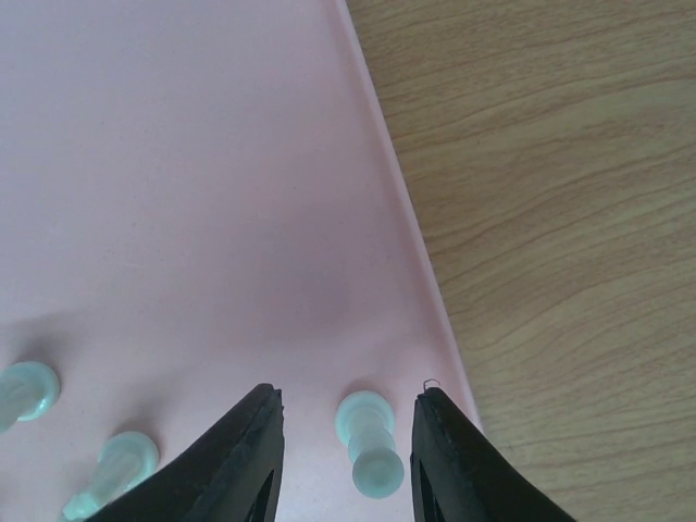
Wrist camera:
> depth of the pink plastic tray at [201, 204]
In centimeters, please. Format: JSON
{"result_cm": 13.8}
